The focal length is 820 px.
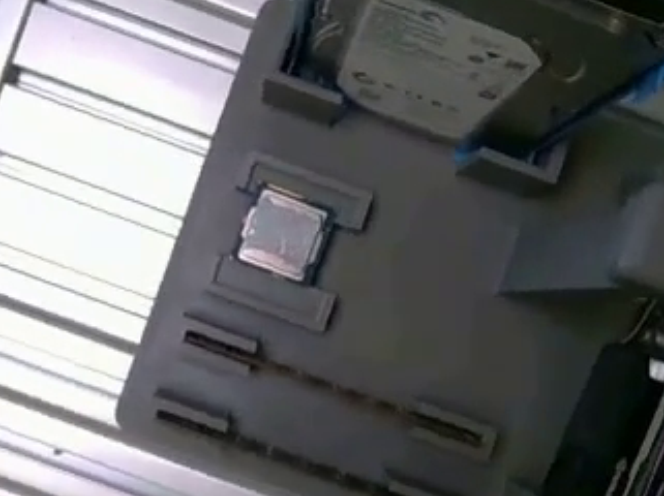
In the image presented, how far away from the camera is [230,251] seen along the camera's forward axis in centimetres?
35.9

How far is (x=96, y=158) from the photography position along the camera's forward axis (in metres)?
0.369

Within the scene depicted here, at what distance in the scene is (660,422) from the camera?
12.02 inches

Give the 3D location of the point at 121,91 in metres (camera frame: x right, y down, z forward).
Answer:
(-0.096, -0.071, 0.372)

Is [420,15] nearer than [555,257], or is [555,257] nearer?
[420,15]

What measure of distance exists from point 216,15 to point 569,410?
240mm

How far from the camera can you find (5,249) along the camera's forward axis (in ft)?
1.191

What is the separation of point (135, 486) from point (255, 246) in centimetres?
12.4

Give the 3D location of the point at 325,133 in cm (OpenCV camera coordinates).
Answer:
(-0.4, -5.0, 37.2)

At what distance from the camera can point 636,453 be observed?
305mm

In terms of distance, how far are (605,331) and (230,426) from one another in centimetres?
17.4

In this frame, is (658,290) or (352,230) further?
(352,230)

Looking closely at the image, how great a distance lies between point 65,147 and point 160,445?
0.465 ft

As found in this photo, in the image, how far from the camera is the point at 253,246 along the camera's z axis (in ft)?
1.162

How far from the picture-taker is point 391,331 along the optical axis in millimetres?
369

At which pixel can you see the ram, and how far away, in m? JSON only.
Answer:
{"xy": [334, 395], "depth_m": 0.364}

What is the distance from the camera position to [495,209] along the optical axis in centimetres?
37.9

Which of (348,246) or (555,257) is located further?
(348,246)
